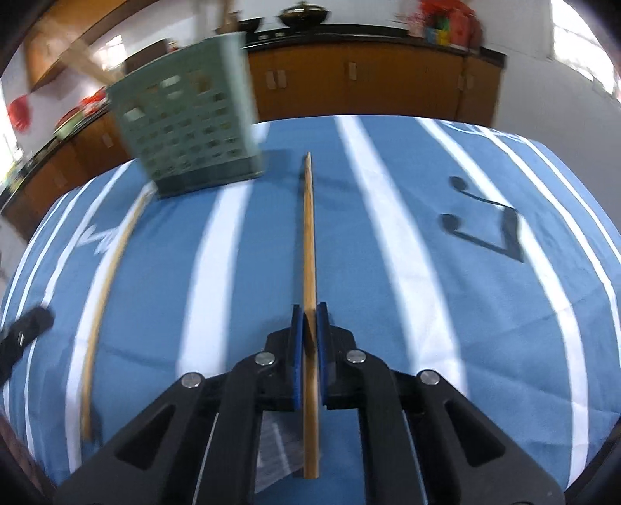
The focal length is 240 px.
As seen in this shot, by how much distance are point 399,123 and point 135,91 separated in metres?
0.333

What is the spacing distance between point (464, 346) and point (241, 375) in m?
0.120

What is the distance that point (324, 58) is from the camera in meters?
0.939

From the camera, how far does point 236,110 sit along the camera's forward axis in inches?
6.58

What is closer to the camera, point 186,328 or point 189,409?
point 189,409

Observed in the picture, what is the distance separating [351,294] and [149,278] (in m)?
0.153

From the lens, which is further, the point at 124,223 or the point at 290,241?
the point at 124,223

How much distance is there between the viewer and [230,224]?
7.31 inches

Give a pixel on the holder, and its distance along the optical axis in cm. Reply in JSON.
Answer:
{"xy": [186, 124], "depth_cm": 16.8}

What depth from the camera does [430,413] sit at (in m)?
0.045

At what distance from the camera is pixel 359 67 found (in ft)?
3.230

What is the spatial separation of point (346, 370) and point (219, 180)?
215mm

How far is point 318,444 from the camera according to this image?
0.084 metres

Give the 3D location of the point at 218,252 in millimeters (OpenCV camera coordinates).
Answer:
(-68, -1, 168)

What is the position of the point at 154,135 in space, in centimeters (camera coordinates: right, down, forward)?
(-14.5, -11.0, 16.8)

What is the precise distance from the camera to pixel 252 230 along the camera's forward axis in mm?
178

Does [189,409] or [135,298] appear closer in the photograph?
[189,409]

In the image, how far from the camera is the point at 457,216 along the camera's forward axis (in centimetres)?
17.1
